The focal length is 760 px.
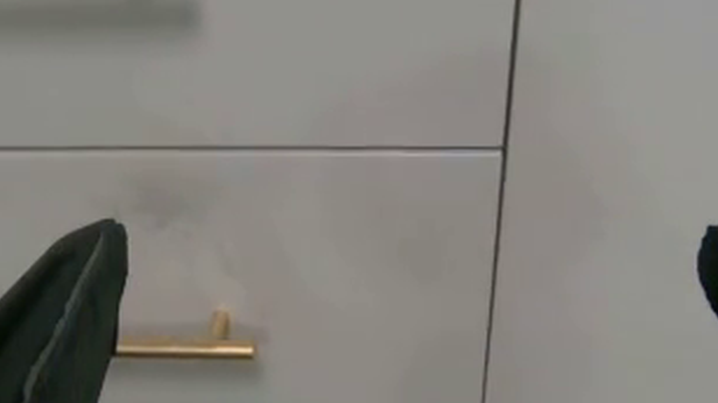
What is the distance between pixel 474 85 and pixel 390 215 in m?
0.088

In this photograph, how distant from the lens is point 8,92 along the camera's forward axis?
1.225 ft

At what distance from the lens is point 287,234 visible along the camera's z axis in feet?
1.385

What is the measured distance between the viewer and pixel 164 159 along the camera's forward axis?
394 mm

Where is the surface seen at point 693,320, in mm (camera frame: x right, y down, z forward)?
(202, 72, 451)

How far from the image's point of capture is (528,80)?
1.171ft

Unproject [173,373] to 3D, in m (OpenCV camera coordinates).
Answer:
(-0.125, 0.117, 0.502)

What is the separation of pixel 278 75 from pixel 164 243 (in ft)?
0.421

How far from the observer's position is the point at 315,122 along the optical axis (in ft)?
1.237

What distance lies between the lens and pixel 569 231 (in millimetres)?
413

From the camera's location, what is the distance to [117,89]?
1.219ft

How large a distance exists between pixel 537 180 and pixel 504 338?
0.122 m

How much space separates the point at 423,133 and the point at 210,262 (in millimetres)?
148

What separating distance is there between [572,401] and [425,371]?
10.6cm

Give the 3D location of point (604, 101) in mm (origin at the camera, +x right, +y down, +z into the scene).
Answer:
(116, -47, 362)

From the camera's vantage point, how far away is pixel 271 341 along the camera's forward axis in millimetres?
478

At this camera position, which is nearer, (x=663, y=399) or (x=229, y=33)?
(x=229, y=33)

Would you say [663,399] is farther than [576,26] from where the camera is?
Yes

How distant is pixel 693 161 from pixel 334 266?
0.199 m

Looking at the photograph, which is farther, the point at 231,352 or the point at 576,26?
the point at 231,352

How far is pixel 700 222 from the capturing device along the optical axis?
404mm
